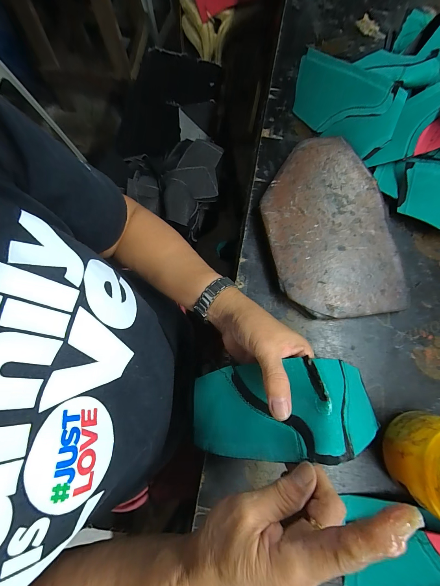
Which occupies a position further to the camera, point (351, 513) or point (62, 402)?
point (351, 513)

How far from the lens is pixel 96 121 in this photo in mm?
1476

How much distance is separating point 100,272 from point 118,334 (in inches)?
2.14

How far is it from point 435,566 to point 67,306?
411 millimetres

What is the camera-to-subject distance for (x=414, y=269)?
0.349 meters

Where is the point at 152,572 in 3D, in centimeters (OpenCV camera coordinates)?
(-5.4, 22.3, 19.7)

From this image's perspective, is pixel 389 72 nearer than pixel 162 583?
No

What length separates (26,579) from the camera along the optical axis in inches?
5.85

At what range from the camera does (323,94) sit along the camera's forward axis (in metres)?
0.358

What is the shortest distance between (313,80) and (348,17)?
0.647ft

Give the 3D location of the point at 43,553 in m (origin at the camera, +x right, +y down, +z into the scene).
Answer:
(-0.109, 0.161, 0.153)

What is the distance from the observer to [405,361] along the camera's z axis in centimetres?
32.1

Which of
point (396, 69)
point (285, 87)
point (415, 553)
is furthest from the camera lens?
point (285, 87)

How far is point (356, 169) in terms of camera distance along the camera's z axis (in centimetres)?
35.7

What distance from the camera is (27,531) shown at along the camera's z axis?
0.147 metres

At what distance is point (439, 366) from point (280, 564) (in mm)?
306

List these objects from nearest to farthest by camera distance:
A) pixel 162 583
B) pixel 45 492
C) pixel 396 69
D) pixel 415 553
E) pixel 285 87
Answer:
pixel 45 492
pixel 162 583
pixel 415 553
pixel 396 69
pixel 285 87

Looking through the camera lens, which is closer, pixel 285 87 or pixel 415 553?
pixel 415 553

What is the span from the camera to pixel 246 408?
9.08 inches

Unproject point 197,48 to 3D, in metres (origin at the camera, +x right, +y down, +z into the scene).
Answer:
(-0.090, -0.970, 0.979)

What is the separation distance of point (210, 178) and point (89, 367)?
1.369 ft

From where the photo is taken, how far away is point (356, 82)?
32.9 centimetres

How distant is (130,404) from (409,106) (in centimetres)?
50.9
